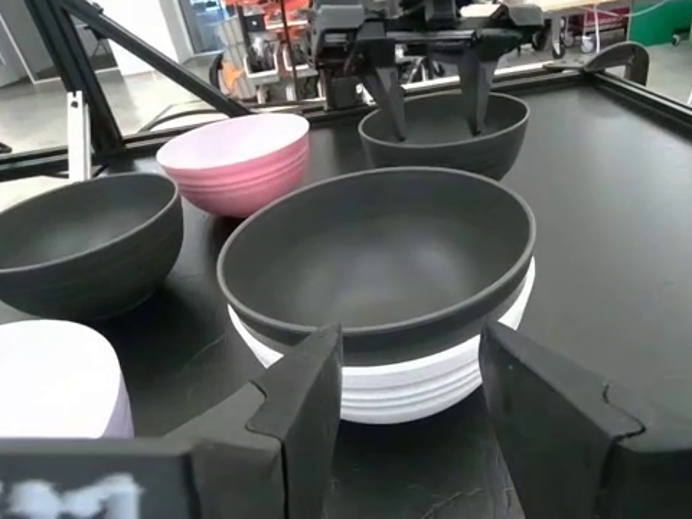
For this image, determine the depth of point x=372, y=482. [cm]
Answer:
21.9 centimetres
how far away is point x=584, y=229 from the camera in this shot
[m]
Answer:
0.365 metres
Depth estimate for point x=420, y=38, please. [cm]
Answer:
36.5 centimetres
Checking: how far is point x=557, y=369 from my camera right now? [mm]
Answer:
77 millimetres
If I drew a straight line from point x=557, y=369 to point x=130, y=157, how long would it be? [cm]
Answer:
76.9 centimetres
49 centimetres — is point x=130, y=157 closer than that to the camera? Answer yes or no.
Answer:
no
